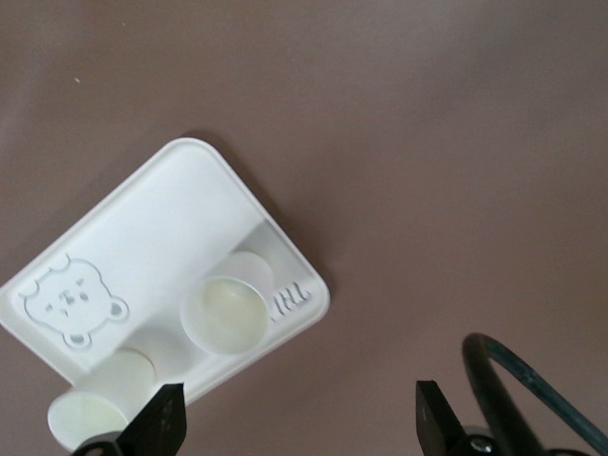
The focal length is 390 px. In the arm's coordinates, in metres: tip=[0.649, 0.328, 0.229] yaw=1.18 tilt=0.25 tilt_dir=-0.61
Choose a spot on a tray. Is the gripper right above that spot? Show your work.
Tray: at (153, 253)
Where the gripper would land: (324, 224)
Gap right in the image ≈ -0.170 m
Gap up in the image ≈ -0.029 m
Image right, in the arm's axes = (cos(yaw), sin(yaw)) = (cos(1.18), sin(1.18)) = (0.381, 0.925)
Image up, in the arm's axes = (-sin(yaw), cos(yaw)) = (-0.925, 0.381)
Move = gap right · image right + gap up · image up = -0.170 · (0.381, 0.925) + (-0.029) · (-0.925, 0.381) = (-0.038, -0.168) m
Goal = tip + move = (0.649, 0.328) + (-0.038, -0.168) = (0.611, 0.160) m
Distance to move = √((-0.038)² + (-0.168)²) = 0.172 m
Lined up (within 0.02 m)? 0.172 ≥ 0.02, so no
